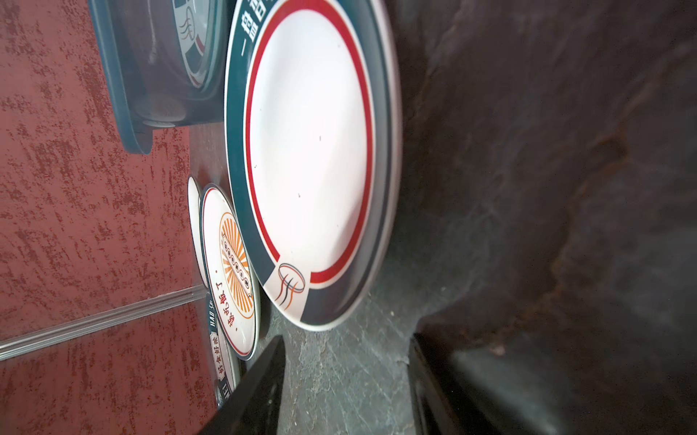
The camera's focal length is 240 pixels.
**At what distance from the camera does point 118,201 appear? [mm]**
I'd say 530 mm.

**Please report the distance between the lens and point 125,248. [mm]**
It's about 623 mm away.

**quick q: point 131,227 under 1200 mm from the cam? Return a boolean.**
true

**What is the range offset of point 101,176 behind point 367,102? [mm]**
390 mm behind.

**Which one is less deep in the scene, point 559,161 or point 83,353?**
Pretty sure it's point 559,161.

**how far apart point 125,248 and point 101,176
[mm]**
About 226 mm, straight-line.

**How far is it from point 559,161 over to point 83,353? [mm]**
Around 1083 mm, point to point.

